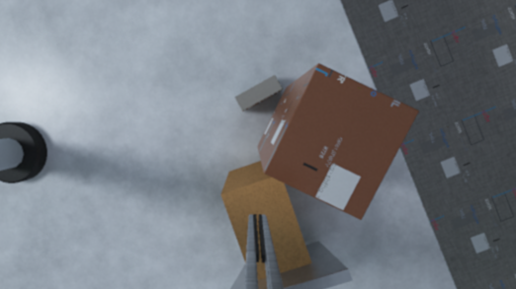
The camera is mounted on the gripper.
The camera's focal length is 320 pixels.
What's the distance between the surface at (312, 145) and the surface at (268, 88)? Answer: 7 in
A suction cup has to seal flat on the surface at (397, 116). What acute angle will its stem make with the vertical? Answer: 0°
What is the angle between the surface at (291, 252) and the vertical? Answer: 90°
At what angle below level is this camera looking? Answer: 84°
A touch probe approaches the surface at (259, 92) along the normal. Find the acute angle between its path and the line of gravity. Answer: 0°
